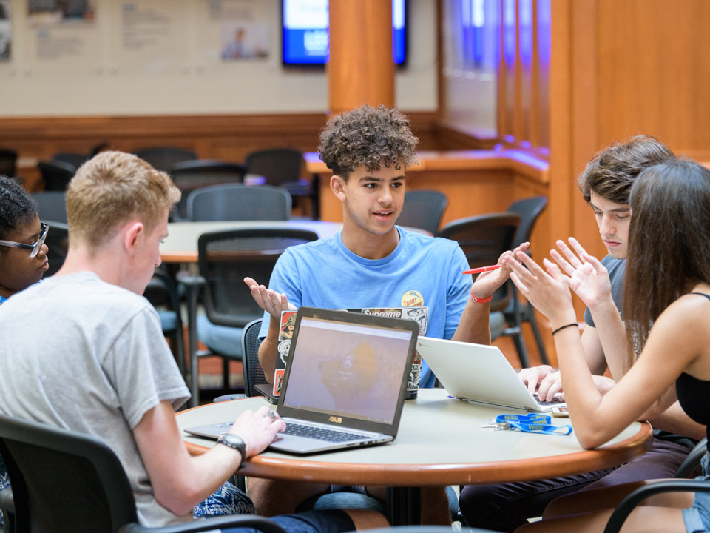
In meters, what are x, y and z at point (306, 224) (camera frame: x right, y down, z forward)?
(-0.25, -0.22, 9.56)

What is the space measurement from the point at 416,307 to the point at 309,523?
677 mm

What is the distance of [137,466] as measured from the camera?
10.3 feet

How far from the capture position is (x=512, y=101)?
506 inches

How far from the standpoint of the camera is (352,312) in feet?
12.5

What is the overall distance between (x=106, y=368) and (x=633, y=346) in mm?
1404

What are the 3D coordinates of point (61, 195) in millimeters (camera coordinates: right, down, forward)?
(-1535, -370, 9603)

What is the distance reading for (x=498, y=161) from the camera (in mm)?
12041

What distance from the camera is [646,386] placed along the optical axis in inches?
135

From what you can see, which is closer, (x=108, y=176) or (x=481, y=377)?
(x=108, y=176)

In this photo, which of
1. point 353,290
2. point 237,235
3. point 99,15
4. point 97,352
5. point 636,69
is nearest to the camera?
point 97,352

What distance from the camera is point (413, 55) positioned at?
19497 millimetres

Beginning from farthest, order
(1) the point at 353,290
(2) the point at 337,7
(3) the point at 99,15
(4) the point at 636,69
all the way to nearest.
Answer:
(3) the point at 99,15 → (2) the point at 337,7 → (4) the point at 636,69 → (1) the point at 353,290

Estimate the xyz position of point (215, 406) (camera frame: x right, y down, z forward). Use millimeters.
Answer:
(-324, 326, 4264)

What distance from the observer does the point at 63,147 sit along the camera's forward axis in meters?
19.3

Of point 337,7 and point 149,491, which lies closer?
point 149,491

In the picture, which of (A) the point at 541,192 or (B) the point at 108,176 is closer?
(B) the point at 108,176

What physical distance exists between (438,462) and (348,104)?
29.9 feet

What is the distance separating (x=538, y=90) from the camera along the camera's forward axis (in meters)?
11.1

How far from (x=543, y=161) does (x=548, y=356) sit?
1.18 meters

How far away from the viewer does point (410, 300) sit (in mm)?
4796

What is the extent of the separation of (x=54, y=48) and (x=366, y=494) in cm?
1488

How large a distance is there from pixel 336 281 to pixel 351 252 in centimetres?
10
